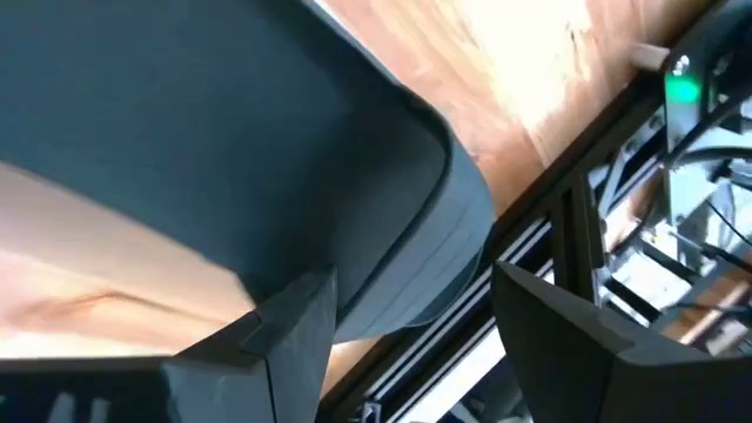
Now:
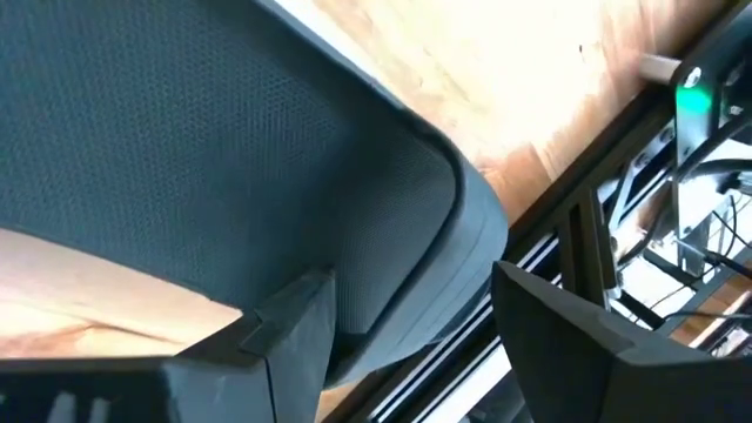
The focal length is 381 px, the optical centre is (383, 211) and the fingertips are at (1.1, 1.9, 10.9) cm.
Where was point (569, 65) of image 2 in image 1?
[559, 50]
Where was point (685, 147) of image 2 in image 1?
[675, 134]
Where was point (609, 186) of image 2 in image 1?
[599, 171]
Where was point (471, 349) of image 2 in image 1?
[463, 333]
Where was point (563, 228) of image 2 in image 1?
[555, 212]
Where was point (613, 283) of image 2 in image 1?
[601, 262]
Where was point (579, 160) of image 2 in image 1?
[572, 146]
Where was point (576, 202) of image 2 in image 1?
[568, 187]
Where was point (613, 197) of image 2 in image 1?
[604, 183]
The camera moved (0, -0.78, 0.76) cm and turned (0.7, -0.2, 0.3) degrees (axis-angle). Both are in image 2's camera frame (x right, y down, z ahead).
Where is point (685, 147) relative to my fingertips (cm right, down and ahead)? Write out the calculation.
Same point in image 1: (675, 134)
Lens distortion: small
Corrected for the turn = (675, 134) rotated by (-0.7, 0.2, -0.3) degrees = (676, 137)
Disparity in y = 137 - 147 = -10 px
Pixels from centre = 137 - 211 = -74 px
Depth = (focal length * move down - pixels from centre * move ahead) / disparity = (381 * (-0.78) - (-74) * 0.76) / (-10) = (-297.18 - (-56.24)) / (-10) = -240.94 / (-10) = 24.1 cm
Right of the camera ≈ 19.3 cm
Down from the camera ≈ -4.1 cm
Offset = (right, down, depth) - fingertips = (19.3, -4.1, 24.1) - (1.1, 1.9, 10.9) = (18.2, -6.0, 13.2) cm
Between the fingers? no
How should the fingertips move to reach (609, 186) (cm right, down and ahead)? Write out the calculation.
Same point in image 1: (599, 171)
Lens distortion: small
Corrected for the turn = (599, 171) rotated by (-0.7, 0.2, -0.3) degrees = (600, 174)
Disparity in y = 174 - 186 = -12 px
Pixels from centre = 174 - 211 = -37 px
Depth = (focal length * move down - pixels from centre * move ahead) / disparity = (381 * (-0.78) - (-37) * 0.76) / (-12) = (-297.18 - (-28.12)) / (-12) = -269.06 / (-12) = 22.4 cm
Right of the camera = (x - centre x) * depth / focal length = (609 - 383) * 22.4 / 381 = 13.3 cm
Down from the camera = (y - centre y) * depth / focal length = (186 - 211) * 22.4 / 381 = -1.5 cm
Offset = (right, down, depth) - fingertips = (13.3, -1.5, 22.4) - (1.1, 1.9, 10.9) = (12.2, -3.4, 11.5) cm
Between the fingers? no
